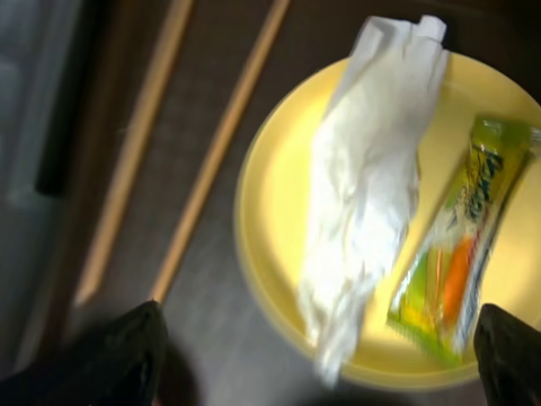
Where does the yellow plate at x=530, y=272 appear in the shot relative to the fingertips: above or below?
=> Above
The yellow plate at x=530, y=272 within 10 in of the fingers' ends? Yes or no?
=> Yes
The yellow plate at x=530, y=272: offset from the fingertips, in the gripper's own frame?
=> Right 4.7 in / down 2.0 in / forward 3.9 in
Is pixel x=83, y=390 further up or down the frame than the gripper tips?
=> Down
